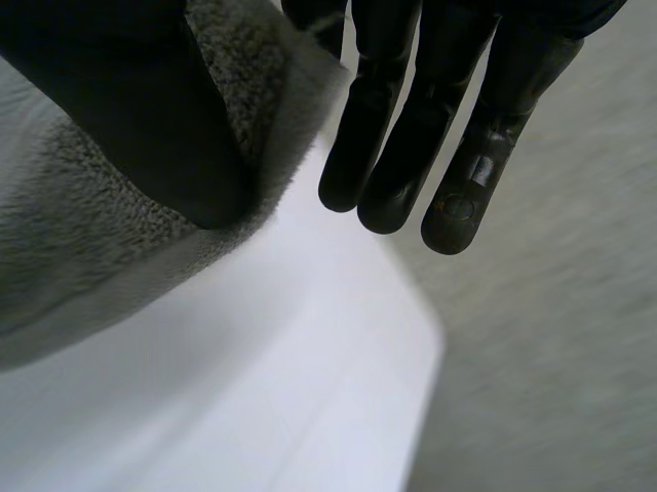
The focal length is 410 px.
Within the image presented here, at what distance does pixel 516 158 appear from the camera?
1.786 ft

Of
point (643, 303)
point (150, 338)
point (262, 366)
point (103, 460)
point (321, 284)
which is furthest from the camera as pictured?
point (643, 303)

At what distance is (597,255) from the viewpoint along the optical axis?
54.3cm

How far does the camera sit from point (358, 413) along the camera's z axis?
401mm

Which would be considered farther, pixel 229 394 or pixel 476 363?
pixel 476 363

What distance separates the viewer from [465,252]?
2.011 feet

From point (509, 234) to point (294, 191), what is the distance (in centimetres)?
31.6

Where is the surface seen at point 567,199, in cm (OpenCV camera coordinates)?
(32.4, -5.8, 53.7)

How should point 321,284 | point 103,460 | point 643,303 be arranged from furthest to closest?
point 643,303, point 321,284, point 103,460

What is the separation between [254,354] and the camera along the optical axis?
333mm

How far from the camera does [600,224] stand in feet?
1.742

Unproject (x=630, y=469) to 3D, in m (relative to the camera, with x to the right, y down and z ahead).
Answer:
(0.471, 0.351, 0.619)

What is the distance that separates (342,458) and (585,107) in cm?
49.4

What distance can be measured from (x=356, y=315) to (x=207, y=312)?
21.6 cm

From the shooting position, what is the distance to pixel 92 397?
22.9 centimetres

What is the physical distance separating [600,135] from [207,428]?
546 mm

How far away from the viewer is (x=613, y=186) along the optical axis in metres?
0.512

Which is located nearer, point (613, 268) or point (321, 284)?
point (321, 284)

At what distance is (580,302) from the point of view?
57.1 cm

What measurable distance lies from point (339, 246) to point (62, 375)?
362mm

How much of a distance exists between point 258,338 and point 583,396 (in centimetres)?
54.6

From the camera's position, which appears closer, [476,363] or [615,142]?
[615,142]

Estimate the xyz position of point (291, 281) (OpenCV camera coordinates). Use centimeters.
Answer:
(-3.5, 4.0, 41.8)
